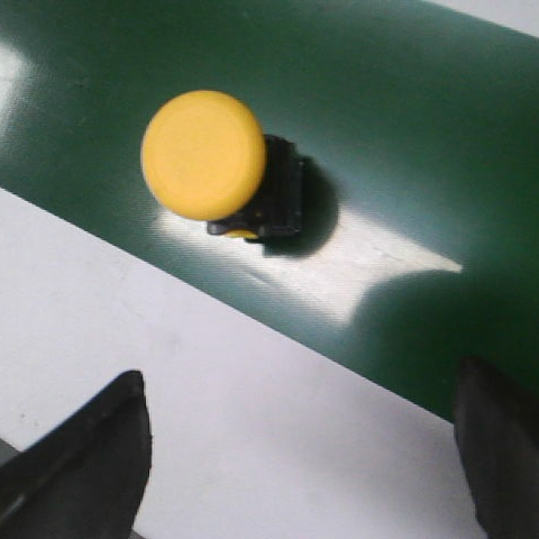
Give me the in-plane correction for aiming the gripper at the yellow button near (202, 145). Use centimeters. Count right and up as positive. (-2.9, 4.6)
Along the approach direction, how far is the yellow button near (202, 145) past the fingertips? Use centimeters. 5.7
